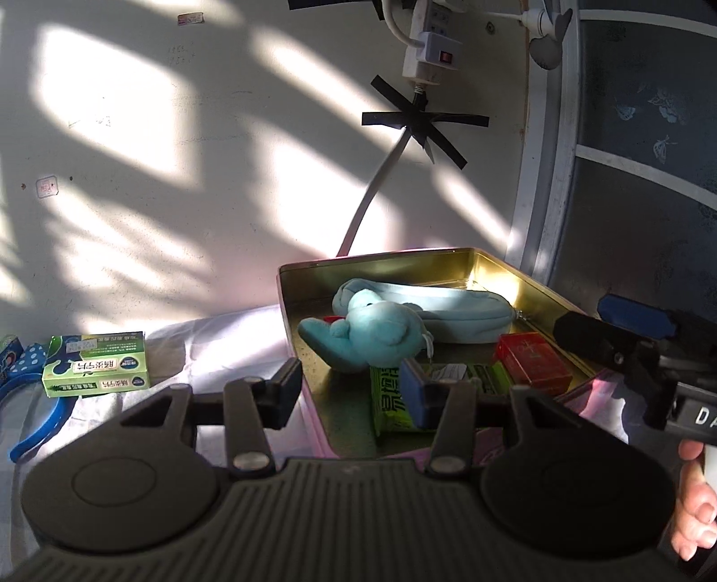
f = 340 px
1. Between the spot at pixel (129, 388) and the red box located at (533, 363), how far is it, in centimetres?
It comes to 40.3 cm.
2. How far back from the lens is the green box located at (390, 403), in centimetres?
The depth is 25.3 cm.
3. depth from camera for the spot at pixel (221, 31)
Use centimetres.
I'd say 27.2 cm.
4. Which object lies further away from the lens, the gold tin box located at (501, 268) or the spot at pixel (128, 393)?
The gold tin box located at (501, 268) is the more distant one.
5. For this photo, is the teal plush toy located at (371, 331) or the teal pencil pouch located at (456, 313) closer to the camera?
I'd say the teal plush toy.
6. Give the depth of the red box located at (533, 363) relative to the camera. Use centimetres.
Around 28.9 cm.
